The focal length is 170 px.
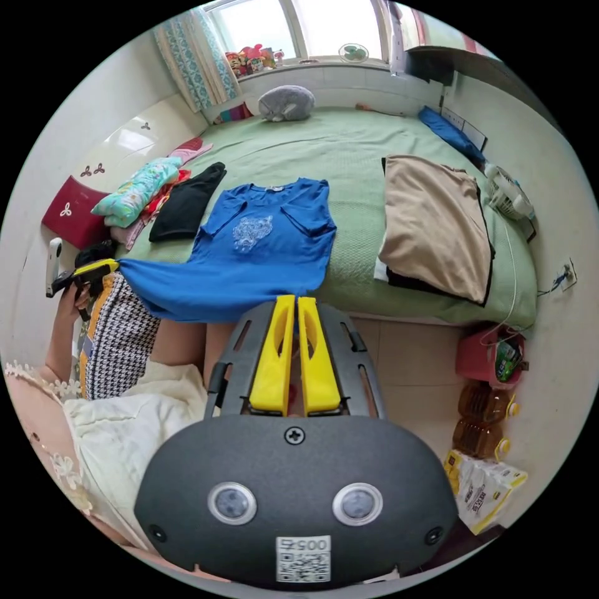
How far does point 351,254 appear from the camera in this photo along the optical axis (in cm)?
40.3

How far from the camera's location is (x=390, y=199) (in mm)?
328

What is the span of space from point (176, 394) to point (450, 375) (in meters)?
1.144

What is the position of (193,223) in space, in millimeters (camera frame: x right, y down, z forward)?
(-404, -303, 536)

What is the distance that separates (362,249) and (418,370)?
69.5 centimetres

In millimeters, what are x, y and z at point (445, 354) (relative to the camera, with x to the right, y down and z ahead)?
(745, 259, 697)

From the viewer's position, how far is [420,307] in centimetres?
37.9

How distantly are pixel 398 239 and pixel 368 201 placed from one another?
0.244m

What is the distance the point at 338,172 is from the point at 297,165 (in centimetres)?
17.8

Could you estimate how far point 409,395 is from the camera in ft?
2.215

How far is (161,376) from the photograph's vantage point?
35.6 cm

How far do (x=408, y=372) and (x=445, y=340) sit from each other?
0.276m

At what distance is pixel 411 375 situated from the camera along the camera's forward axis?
70.5 cm

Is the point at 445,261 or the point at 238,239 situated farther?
the point at 238,239

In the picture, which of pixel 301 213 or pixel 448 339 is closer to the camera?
pixel 301 213

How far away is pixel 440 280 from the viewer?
0.894ft

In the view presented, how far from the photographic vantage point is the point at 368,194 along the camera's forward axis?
44.6 cm

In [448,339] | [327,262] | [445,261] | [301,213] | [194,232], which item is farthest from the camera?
[448,339]

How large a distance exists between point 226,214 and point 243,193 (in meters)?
0.110

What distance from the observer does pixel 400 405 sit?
66.8cm

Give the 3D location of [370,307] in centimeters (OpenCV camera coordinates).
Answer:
(17.8, 0.8, 42.9)

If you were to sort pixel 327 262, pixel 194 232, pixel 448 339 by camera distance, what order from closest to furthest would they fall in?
pixel 327 262 < pixel 194 232 < pixel 448 339
